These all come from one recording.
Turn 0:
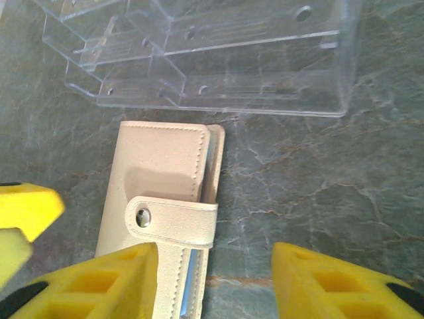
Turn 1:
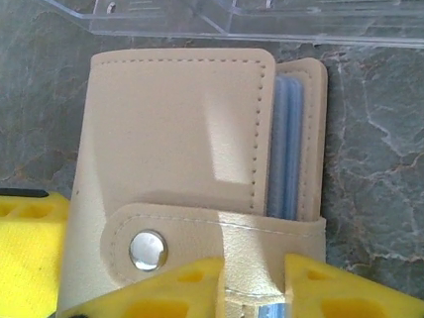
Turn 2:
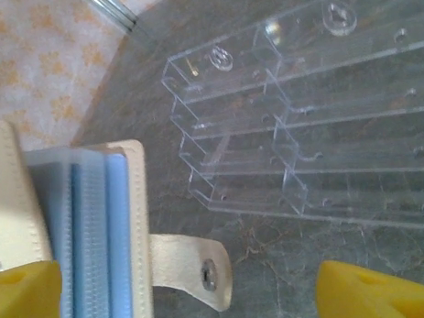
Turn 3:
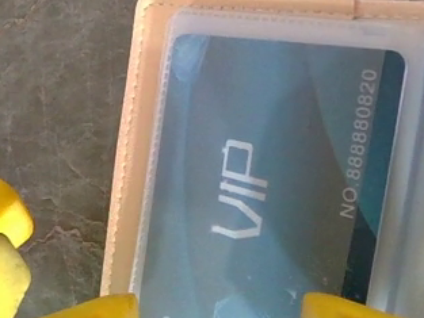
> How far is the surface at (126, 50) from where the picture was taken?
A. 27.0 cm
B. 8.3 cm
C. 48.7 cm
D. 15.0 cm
D
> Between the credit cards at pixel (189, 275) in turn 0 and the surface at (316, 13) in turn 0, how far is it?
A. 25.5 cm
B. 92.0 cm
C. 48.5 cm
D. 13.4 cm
D
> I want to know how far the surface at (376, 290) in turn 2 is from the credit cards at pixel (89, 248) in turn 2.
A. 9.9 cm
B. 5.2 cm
A
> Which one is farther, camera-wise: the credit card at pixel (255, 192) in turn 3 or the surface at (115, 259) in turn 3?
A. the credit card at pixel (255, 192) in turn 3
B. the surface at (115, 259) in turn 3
B
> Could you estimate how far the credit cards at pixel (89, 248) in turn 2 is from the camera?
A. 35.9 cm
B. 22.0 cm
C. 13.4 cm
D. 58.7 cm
C
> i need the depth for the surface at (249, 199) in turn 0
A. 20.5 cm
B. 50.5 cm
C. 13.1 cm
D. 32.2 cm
C
